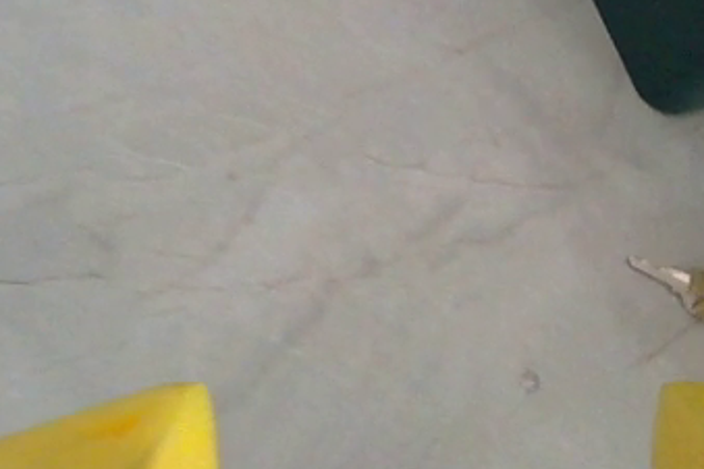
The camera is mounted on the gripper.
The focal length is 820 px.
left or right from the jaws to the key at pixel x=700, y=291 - Right
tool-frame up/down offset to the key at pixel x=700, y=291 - 7.1cm down
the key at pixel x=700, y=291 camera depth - 22.8cm
